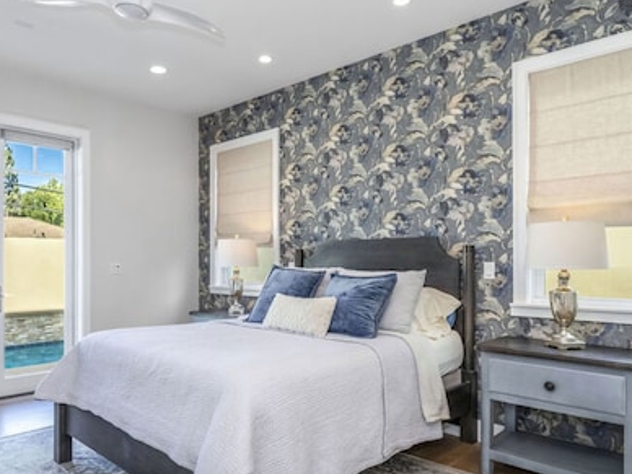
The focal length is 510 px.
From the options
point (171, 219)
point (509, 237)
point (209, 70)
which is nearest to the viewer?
point (509, 237)

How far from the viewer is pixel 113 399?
2.46 meters

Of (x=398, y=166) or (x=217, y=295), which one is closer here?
(x=398, y=166)

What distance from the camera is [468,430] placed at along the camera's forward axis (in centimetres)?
355

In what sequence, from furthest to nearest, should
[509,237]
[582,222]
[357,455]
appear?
[509,237] → [582,222] → [357,455]

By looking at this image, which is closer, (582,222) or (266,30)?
(582,222)

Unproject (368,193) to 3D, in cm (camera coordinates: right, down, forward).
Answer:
(41, -35, 427)

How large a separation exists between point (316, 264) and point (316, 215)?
47 centimetres

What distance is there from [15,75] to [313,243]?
3035 mm

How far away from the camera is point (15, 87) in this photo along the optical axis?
4.25 meters

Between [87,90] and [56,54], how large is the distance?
85 centimetres

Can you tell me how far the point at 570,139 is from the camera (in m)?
3.34

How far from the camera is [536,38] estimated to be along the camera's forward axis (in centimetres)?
348

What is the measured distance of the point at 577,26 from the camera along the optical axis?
132 inches

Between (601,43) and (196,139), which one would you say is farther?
(196,139)

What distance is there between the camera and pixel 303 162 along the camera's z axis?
476 cm

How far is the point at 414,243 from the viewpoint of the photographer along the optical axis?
3.88 m

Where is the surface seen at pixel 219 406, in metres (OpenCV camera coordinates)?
(-0.39, 0.67, 1.95)

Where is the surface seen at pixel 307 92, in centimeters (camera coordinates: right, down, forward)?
(-10, -133, 476)

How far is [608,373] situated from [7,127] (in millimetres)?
4735

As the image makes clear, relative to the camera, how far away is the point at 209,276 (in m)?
5.61

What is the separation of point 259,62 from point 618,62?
251 cm

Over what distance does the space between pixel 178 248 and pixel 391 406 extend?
11.6 feet
